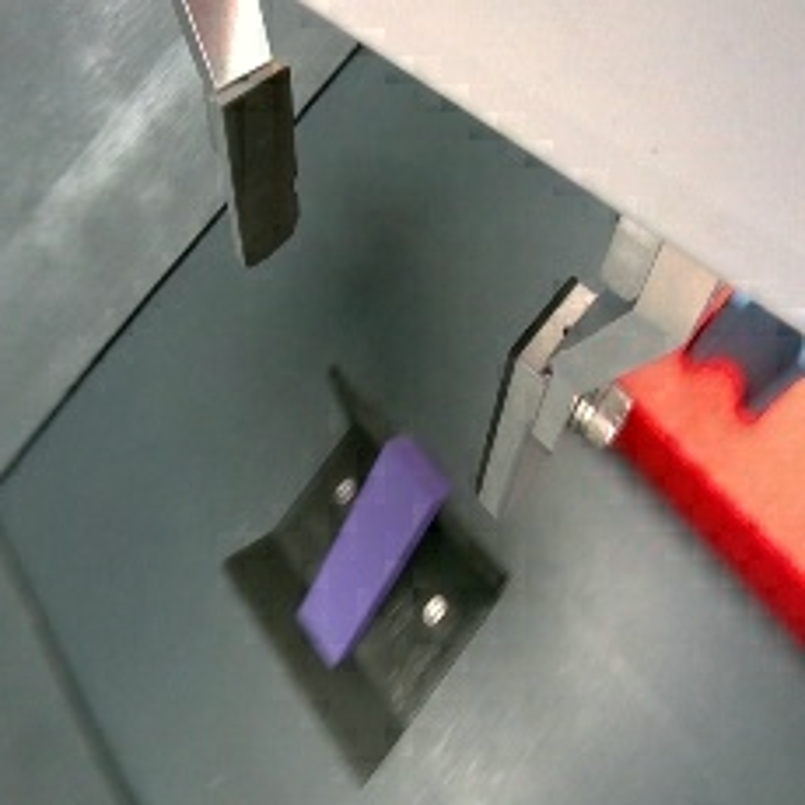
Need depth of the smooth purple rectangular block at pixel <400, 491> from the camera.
10.4 inches.
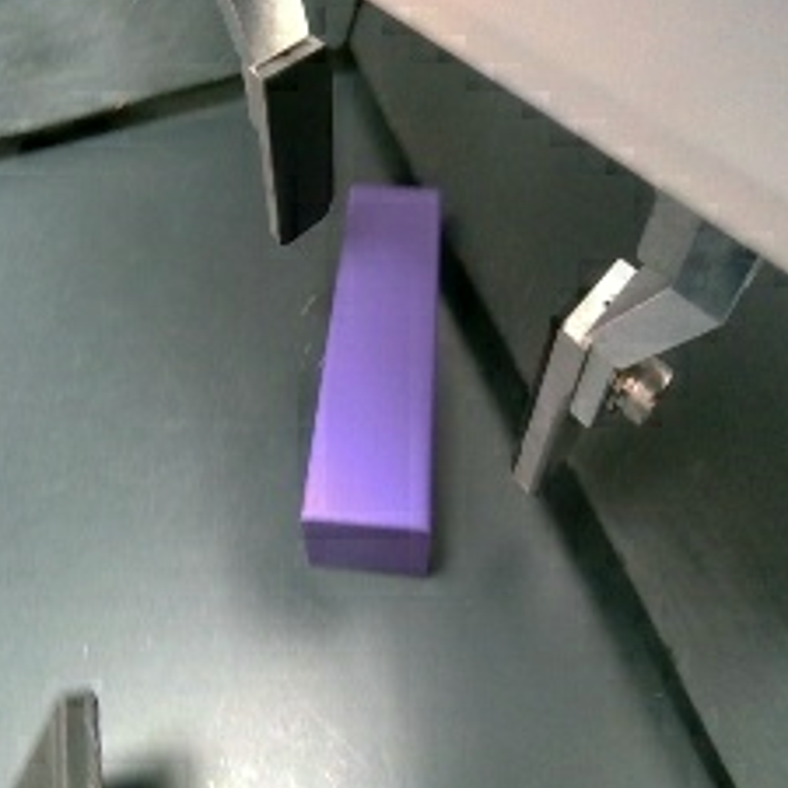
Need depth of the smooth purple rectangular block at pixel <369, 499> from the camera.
5.4 inches.
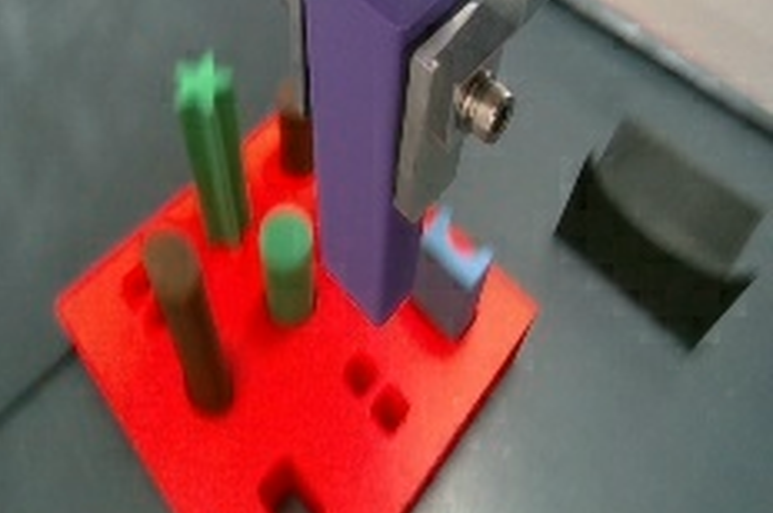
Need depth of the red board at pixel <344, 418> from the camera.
12.4 inches.
